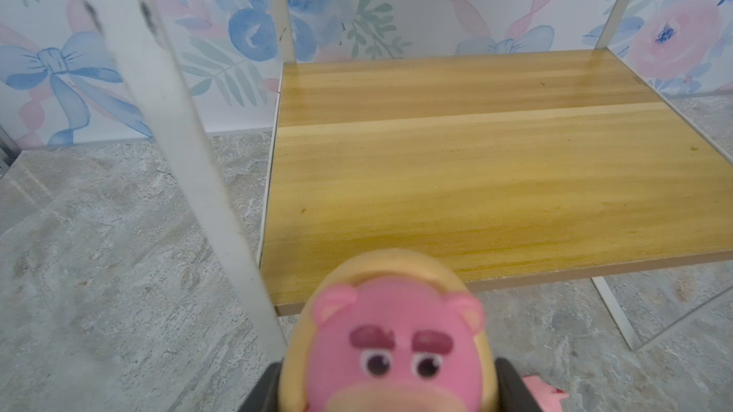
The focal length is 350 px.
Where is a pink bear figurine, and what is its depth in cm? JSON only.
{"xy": [391, 379], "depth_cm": 6.6}
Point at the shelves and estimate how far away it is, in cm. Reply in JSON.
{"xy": [517, 182], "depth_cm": 21.0}
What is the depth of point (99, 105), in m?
0.456
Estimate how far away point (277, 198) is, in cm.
19.5
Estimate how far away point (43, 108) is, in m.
0.447
